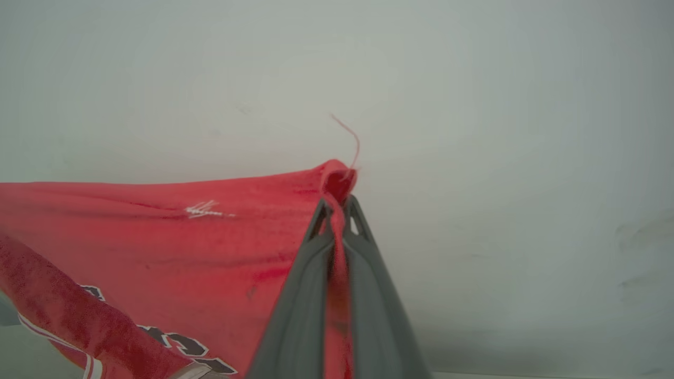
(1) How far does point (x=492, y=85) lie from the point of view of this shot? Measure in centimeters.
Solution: 22.7
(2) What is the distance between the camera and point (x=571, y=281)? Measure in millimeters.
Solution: 337
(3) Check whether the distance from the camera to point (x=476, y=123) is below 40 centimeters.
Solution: Yes.
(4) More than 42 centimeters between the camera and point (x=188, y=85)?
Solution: No.
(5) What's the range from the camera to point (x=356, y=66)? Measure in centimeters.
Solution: 23.3
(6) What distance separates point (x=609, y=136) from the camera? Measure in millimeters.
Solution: 237
